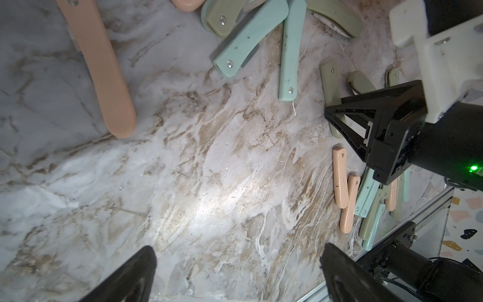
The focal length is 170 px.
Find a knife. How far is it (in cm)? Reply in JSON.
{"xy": [272, 13], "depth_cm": 16.8}
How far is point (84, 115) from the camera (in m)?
0.136
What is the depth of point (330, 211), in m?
0.283
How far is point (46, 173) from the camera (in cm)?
13.3
